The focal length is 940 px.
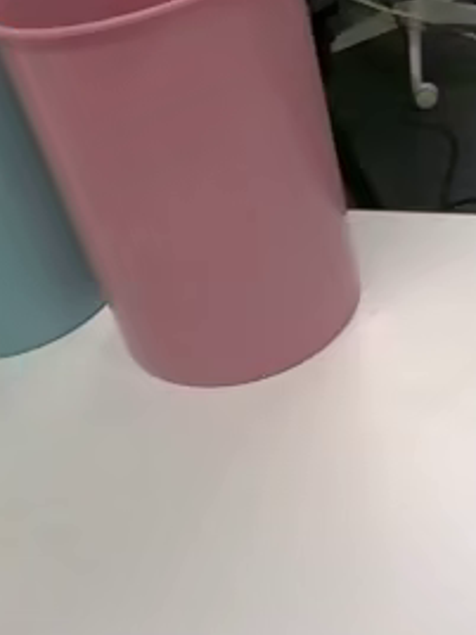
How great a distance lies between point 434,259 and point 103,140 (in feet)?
0.77

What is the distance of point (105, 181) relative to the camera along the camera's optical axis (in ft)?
1.47

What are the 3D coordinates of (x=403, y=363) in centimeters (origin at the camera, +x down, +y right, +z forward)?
(2.3, 8.8, 50.6)

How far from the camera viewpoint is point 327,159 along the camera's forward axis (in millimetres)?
488

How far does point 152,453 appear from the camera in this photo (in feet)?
1.64

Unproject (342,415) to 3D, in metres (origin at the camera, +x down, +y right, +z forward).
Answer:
(0.049, 0.053, 0.487)

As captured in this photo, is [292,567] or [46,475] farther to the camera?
[46,475]

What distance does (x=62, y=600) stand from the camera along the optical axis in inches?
17.33

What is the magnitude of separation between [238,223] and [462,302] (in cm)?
15.0

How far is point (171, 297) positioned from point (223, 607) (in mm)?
156

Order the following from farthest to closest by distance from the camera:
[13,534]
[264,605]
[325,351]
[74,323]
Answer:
[74,323] → [325,351] → [13,534] → [264,605]

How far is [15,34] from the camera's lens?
1.335ft

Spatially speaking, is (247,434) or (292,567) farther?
(247,434)

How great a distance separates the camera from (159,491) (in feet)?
1.57

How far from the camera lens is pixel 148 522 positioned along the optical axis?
1.524 feet

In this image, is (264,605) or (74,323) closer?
(264,605)

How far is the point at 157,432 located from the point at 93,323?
119mm

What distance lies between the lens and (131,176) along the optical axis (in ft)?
1.44

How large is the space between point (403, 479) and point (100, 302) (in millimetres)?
248

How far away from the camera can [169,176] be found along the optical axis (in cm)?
43.7

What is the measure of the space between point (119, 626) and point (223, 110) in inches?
9.20

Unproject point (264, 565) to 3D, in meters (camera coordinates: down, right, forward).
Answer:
(0.109, 0.011, 0.429)

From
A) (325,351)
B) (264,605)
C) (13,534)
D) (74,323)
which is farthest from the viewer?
(74,323)
